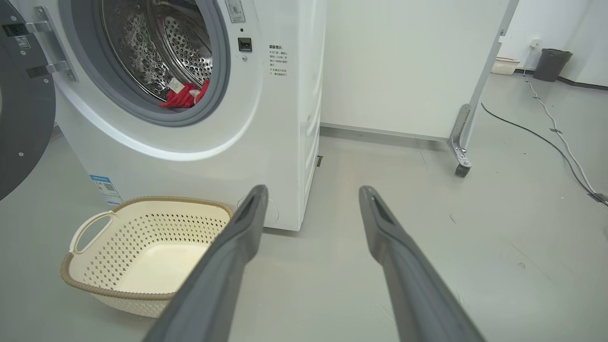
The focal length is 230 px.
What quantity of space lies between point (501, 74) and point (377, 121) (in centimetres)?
220.2

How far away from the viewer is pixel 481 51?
2.496 feet

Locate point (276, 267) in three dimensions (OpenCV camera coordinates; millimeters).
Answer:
(-63, 227, 544)

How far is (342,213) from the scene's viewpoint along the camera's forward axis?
2.280 feet

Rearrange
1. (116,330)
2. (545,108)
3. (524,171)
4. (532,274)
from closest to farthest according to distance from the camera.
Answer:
(116,330)
(532,274)
(524,171)
(545,108)

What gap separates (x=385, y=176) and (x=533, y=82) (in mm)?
2371

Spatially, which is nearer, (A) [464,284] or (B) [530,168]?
(A) [464,284]

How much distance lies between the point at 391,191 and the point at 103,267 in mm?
783

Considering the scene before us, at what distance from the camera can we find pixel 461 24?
0.730m

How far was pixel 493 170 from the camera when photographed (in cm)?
90.1

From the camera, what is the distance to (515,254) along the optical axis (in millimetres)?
585

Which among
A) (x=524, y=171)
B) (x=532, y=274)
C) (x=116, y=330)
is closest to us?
(x=116, y=330)

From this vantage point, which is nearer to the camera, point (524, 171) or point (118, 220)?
point (118, 220)

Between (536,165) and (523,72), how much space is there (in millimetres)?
2257

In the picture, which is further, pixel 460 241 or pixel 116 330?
pixel 460 241

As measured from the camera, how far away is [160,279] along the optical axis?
50.6 centimetres

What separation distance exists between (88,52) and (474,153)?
1306 millimetres

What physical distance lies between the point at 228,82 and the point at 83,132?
15.07 inches

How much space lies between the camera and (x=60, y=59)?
16.43 inches

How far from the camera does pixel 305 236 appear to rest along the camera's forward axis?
619mm

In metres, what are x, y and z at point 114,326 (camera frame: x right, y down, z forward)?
(-0.365, 0.299, 0.428)

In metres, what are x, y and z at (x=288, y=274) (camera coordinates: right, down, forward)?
(-0.036, 0.237, 0.529)

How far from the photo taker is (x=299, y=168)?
491 mm
